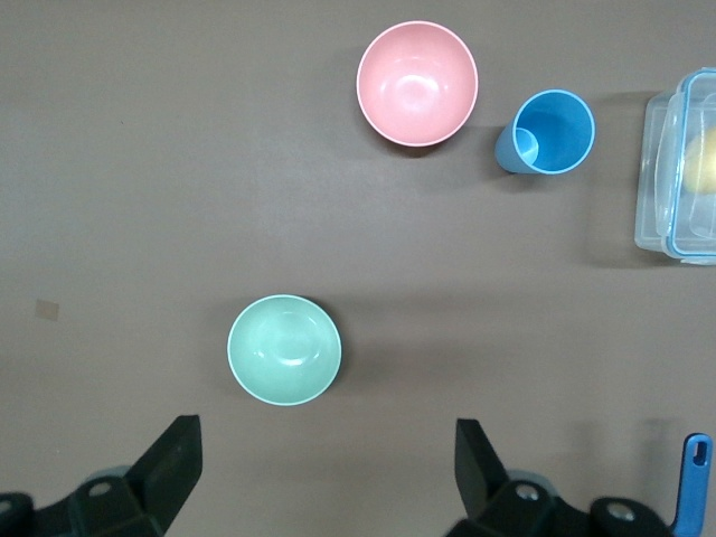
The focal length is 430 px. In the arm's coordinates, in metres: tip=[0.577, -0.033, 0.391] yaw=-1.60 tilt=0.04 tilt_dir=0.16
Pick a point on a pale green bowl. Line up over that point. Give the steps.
Pale green bowl: at (284, 341)
Going straight down, the gripper lands at: (352, 293)
Gap right in the image: about -0.088 m
Gap up in the image: about -0.062 m
Image right, in the arm's axes = (cos(yaw), sin(yaw)) = (cos(-1.60), sin(-1.60)) = (-0.029, -1.000)
Image up, in the arm's axes = (-sin(yaw), cos(yaw)) = (1.000, -0.029)
Move = gap right * image right + gap up * image up = -0.088 * (-0.029, -1.000) + (-0.062) * (1.000, -0.029) = (-0.059, 0.090) m
Target = tip + move = (0.577, -0.033) + (-0.059, 0.090) = (0.518, 0.057) m
Length of the move = sqrt((-0.059)^2 + 0.090^2) = 0.108 m
Lined up to begin with (within 0.02 m)? 0.108 >= 0.02, so no
